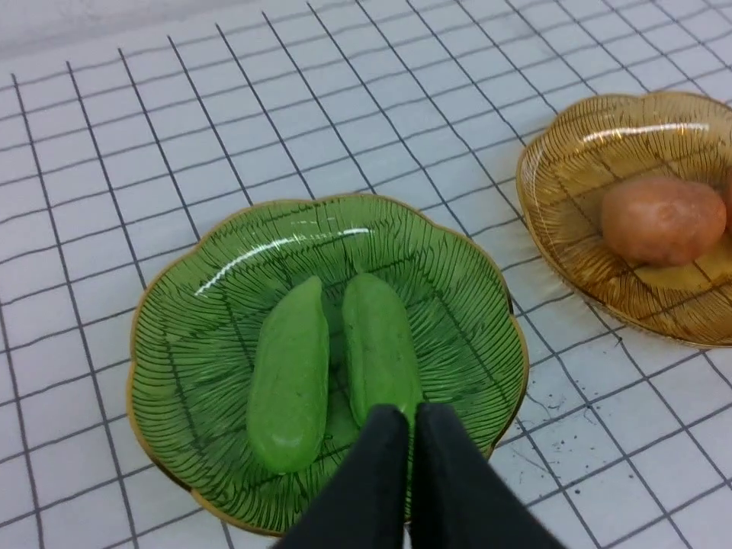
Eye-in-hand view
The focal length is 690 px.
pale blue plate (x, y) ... pale blue plate not visible
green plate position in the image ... 213,259
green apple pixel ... not found
